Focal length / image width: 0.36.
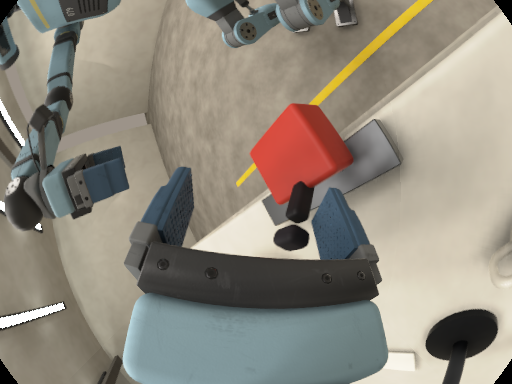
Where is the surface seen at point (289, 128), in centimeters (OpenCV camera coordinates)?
(3.1, -5.8, 15.9)

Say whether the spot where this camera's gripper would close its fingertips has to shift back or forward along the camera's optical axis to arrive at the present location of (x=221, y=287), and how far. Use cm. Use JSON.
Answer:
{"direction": "back", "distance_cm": 7.7}

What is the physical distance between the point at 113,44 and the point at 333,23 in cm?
457.7

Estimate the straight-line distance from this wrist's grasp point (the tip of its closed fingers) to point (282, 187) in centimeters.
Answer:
6.6

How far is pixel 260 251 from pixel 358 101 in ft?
2.858

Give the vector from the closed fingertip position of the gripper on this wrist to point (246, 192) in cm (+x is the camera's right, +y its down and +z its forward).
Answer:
(-9.7, 0.1, 170.0)

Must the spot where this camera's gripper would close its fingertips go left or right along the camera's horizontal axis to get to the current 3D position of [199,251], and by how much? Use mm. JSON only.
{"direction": "left", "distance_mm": 23}

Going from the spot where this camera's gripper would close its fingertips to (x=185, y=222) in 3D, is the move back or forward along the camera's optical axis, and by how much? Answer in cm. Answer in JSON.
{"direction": "back", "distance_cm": 1.8}

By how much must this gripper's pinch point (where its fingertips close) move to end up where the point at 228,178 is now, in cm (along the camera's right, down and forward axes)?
(-30.7, -15.4, 189.0)

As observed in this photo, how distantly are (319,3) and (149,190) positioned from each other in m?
4.816

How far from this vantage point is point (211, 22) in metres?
1.351

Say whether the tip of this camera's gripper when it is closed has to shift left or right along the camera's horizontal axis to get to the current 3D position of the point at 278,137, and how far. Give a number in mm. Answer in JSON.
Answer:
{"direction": "right", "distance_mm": 20}

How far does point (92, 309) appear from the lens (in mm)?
2330

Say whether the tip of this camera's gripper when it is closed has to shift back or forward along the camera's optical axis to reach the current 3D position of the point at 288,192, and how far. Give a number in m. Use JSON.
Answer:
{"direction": "forward", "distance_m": 0.055}

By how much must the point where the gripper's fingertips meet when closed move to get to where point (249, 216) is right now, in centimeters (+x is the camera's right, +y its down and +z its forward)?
(-1.6, 5.1, 27.8)

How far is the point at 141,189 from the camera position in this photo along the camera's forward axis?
13.266 ft

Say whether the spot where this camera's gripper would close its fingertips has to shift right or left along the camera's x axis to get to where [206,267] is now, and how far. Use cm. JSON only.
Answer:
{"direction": "left", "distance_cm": 1.9}

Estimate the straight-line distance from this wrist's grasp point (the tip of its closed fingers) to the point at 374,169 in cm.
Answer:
11.9

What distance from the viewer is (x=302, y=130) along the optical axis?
149mm

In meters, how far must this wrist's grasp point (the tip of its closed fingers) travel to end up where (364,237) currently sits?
0.076
